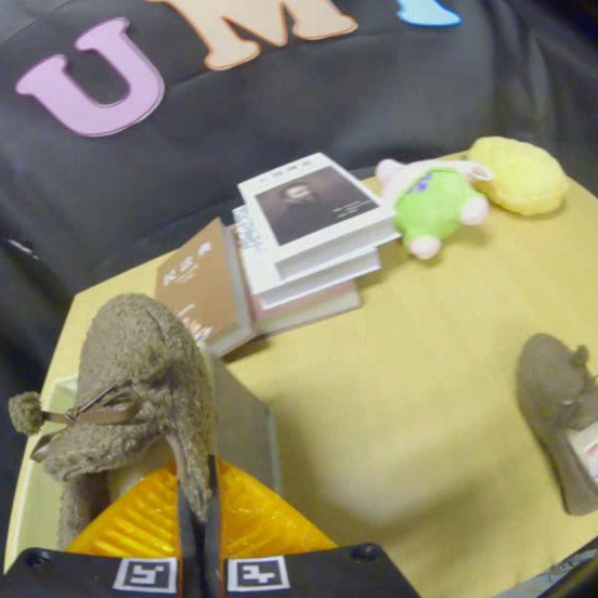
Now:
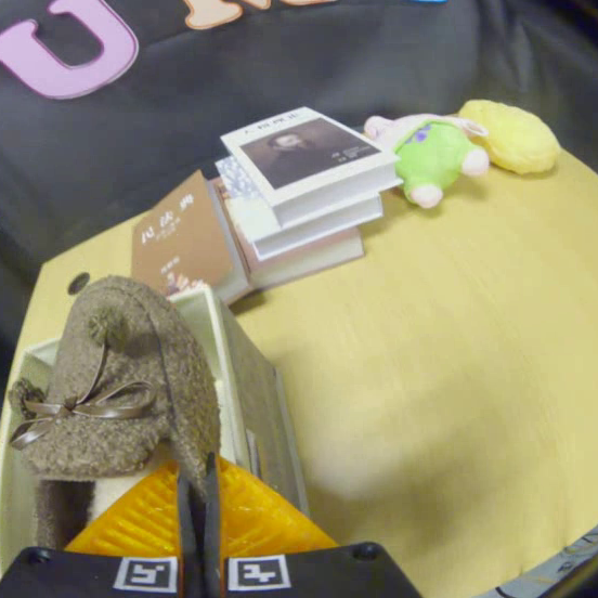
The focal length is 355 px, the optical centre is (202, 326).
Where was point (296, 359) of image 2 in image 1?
[290, 400]
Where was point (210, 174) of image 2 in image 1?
[228, 221]
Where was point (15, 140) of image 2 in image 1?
[50, 175]
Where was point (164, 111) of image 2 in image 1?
[189, 152]
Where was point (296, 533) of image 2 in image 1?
on the gripper
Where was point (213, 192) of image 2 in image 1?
[230, 239]
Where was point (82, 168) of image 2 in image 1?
[114, 205]
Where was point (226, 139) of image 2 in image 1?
[243, 187]
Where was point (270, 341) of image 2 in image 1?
[268, 384]
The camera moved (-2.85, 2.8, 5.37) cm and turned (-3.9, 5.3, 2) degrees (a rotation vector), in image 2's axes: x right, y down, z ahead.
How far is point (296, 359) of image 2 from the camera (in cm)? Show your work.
Same point in image 1: (290, 400)
Lens distortion: too large to triangulate
Estimated depth: about 36.5 cm
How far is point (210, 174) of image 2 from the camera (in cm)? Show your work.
Same point in image 1: (228, 221)
Lens distortion: too large to triangulate
Estimated depth: about 73.1 cm
